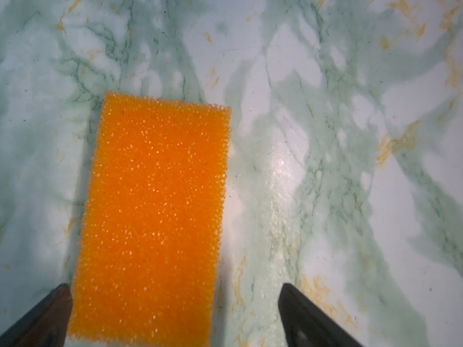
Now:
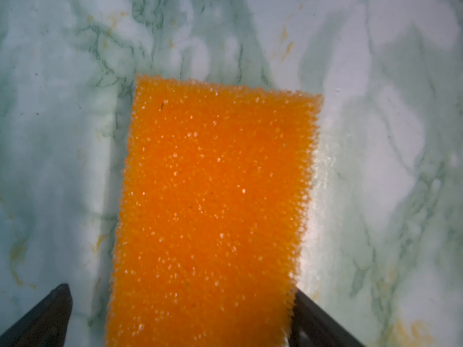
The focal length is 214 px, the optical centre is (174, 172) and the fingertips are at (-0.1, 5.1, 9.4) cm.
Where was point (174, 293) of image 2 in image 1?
[129, 251]
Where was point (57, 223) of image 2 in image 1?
[34, 209]
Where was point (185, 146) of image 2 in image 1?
[139, 140]
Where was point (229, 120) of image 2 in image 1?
[170, 123]
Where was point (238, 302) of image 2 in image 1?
[179, 257]
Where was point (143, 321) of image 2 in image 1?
[104, 277]
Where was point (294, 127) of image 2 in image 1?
[214, 128]
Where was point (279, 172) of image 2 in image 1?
[205, 158]
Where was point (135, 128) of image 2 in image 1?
[102, 127]
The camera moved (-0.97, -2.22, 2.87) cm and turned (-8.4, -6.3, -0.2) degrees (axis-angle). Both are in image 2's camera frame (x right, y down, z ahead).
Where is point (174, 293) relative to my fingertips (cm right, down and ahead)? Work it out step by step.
In image 1: (129, 251)
Lens distortion: small
Corrected for the turn = (129, 251) rotated by (8.4, 6.3, 0.2) degrees = (154, 216)
Disparity in y = 216 − 293 = -77 px
Pixels from centre = 216 − 172 = 44 px
Depth = (focal length × move down − pixels from centre × move ahead) / disparity = (214 × (-2.22) − 44 × 2.87) / (-77) = (-475.08 − 126.28) / (-77) = -601.36 / (-77) = 7.8 cm
Right of the camera ≈ 0.0 cm
Down from the camera ≈ 4.2 cm
From the fingertips = (right, down, depth) − fingertips = (0.0, 4.2, 7.8) − (-0.1, 5.1, 9.4) = (0.1, -0.9, -1.6) cm
If I closed now, would that point be between the fingertips? maybe
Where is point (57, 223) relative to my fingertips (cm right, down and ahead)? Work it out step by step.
In image 1: (34, 209)
Lens distortion: small
Corrected for the turn = (34, 209) rotated by (8.4, 6.3, 0.2) degrees = (67, 176)
Disparity in y = 176 − 223 = -47 px
Pixels from centre = 176 − 172 = 4 px
Depth = (focal length × move down − pixels from centre × move ahead) / disparity = (214 × (-2.22) − 4 × 2.87) / (-47) = (-475.08 − 11.48) / (-47) = -486.56 / (-47) = 10.4 cm
Right of the camera ≈ -5.8 cm
Down from the camera ≈ 2.3 cm
From the fingertips = (right, down, depth) − fingertips = (-5.8, 2.3, 10.4) − (-0.1, 5.1, 9.4) = (-5.7, -2.8, 1.0) cm
If I closed now, would that point be between the fingertips? no
